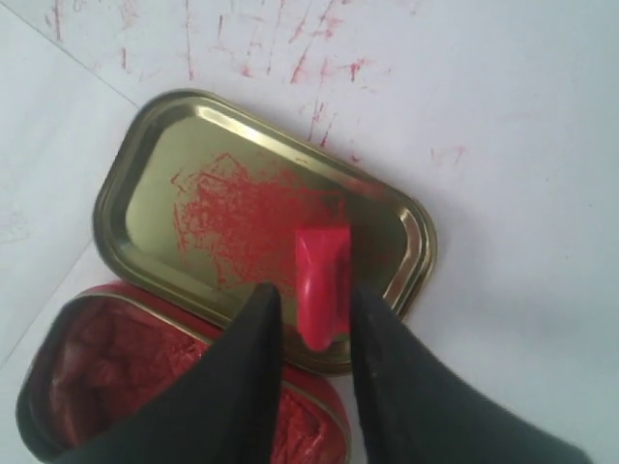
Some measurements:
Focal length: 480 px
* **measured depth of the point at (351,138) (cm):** 19.8
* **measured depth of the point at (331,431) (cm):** 19.9
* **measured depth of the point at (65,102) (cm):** 20.5
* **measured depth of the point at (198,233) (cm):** 20.4
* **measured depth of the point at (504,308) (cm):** 19.9
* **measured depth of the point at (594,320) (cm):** 19.7
